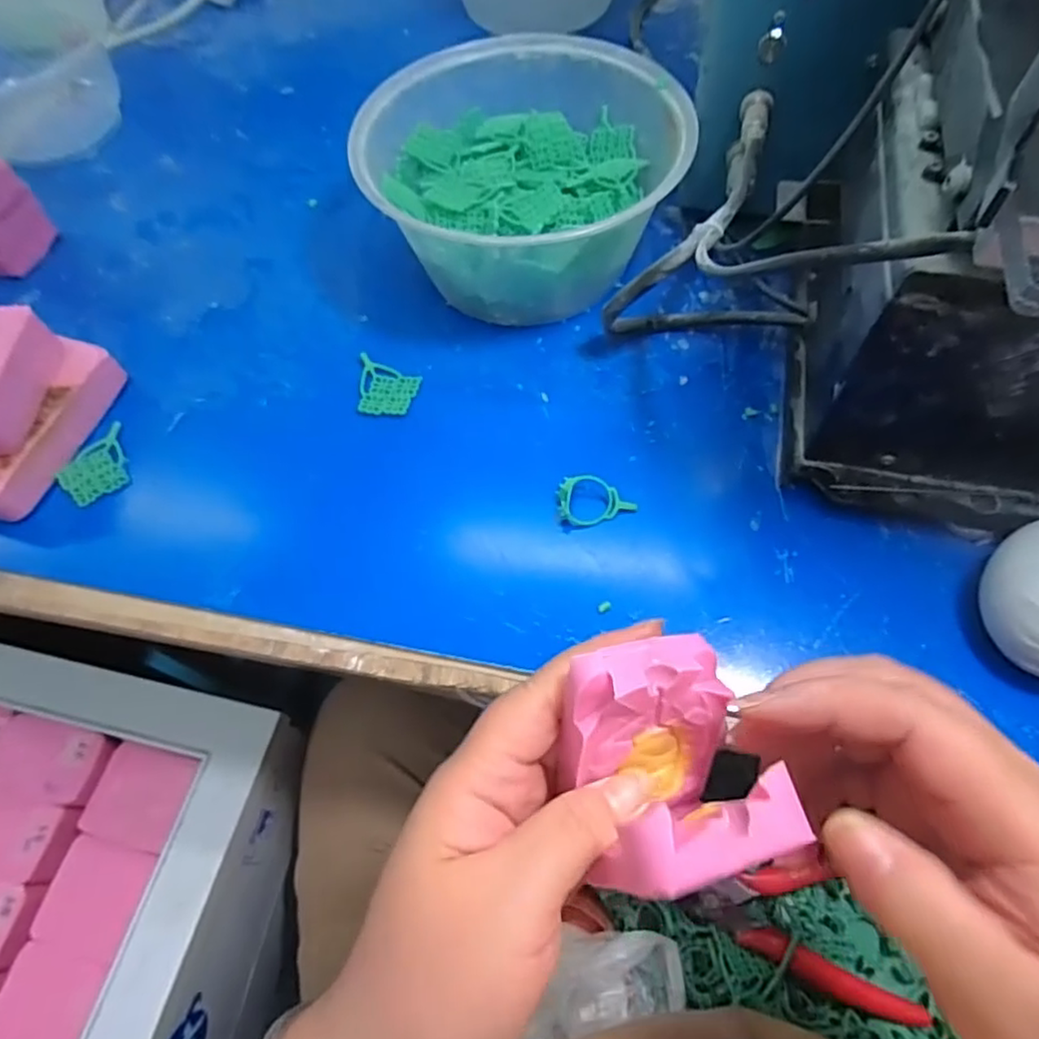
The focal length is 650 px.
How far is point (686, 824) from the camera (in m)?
0.158
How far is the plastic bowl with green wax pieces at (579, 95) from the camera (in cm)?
35.8
